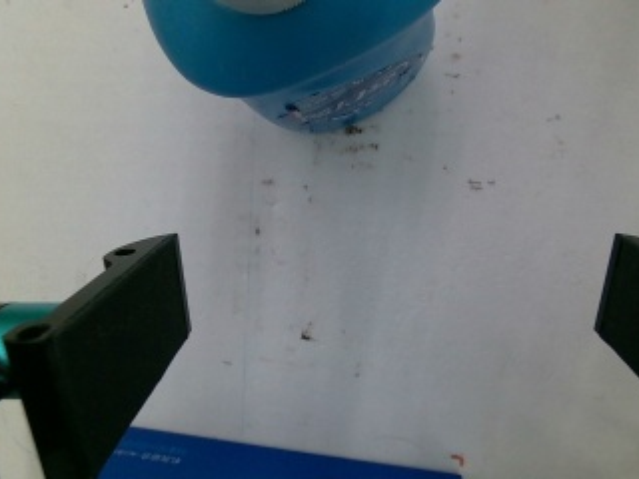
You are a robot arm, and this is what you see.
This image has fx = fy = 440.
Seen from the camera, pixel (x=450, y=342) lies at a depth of 27.6 centimeters.
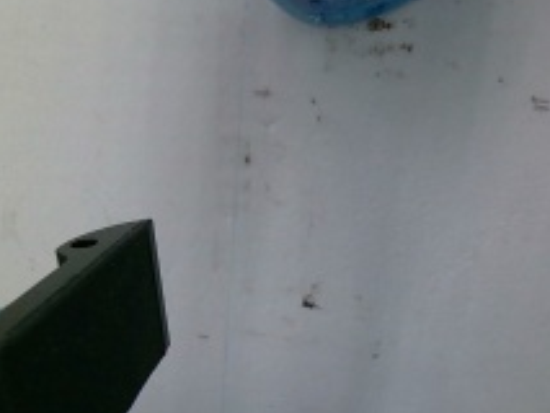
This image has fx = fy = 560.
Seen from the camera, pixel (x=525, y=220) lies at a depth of 24.7 centimeters.
